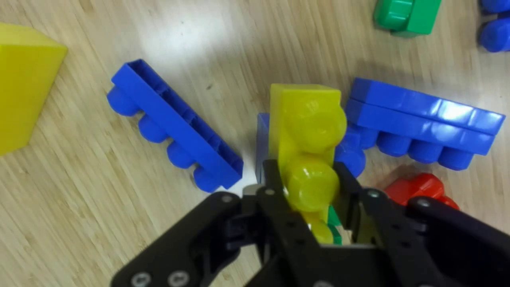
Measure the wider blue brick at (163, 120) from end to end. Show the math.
Actual span ≈ 12.1 cm
Edges: (116, 73), (229, 187)
Span in the image = √((229 − 116)² + (187 − 73)²) = 161 px
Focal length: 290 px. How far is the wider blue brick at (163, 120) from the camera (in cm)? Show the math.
Depth = focal length × actual span ÷ span in the image = 290 × 12.1 ÷ 161 = 21.8 cm
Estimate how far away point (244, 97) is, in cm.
25.5
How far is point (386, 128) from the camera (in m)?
0.240
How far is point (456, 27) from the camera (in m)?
0.255
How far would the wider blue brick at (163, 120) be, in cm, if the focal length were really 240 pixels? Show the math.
Depth = focal length × actual span ÷ span in the image = 240 × 12.1 ÷ 161 = 18.0 cm
